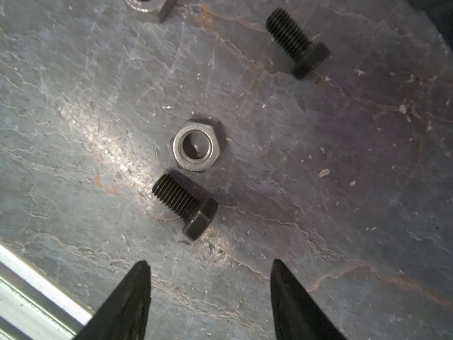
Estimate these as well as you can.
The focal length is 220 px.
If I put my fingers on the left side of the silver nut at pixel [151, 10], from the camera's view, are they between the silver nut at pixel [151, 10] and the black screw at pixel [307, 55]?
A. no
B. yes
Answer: A
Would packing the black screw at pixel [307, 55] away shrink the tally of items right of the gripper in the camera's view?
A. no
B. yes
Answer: B
